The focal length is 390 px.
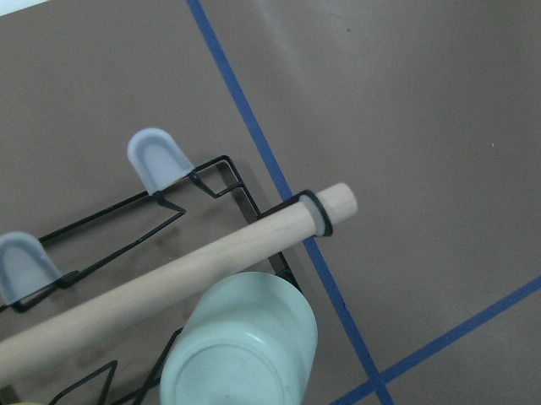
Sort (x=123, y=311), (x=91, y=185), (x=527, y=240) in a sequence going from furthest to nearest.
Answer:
(x=527, y=240) → (x=91, y=185) → (x=123, y=311)

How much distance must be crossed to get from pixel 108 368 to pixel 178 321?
60mm

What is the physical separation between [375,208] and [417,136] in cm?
7.9

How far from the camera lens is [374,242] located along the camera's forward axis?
1.106 ft

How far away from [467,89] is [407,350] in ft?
0.804

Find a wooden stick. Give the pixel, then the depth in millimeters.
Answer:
(168,278), 135 millimeters

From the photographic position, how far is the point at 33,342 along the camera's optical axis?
127 millimetres

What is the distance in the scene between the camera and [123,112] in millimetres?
317

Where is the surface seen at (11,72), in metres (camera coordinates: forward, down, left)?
(0.308, -0.105, 0.205)

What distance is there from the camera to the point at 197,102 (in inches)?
12.90

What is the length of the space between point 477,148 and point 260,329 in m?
0.298

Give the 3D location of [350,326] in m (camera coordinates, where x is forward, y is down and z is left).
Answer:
(0.325, 0.102, -0.066)

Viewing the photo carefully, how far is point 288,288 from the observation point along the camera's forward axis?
0.698 feet

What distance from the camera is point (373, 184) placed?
343 mm

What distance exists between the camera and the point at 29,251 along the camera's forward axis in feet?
0.484

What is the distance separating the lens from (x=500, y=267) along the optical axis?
352 mm

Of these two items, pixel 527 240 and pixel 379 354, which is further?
pixel 527 240

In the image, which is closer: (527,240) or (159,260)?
(159,260)
